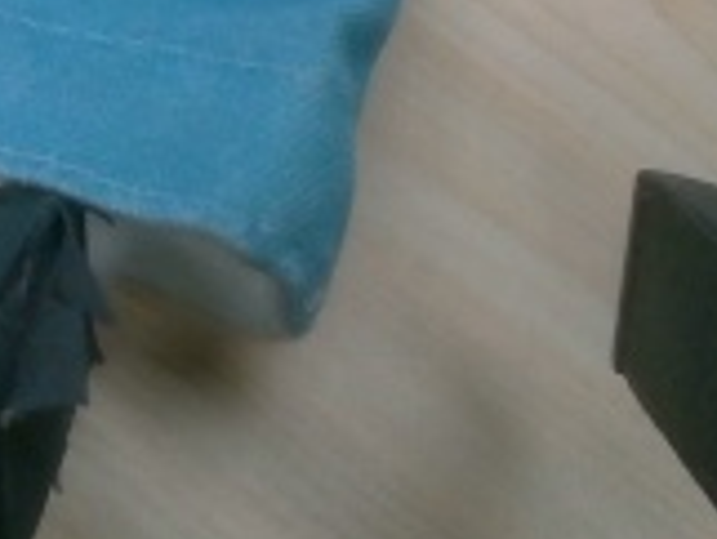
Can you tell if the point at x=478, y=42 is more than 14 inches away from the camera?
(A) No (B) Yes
A
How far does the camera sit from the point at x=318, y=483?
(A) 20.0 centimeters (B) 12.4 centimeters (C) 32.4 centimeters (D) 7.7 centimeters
B
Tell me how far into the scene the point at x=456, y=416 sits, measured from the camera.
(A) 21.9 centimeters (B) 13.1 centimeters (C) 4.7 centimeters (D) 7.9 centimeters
B
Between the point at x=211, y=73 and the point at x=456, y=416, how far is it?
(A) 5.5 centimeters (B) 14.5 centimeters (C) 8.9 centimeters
A
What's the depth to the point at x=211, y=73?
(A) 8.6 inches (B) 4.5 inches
B
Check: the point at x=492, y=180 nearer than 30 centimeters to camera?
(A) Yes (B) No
A
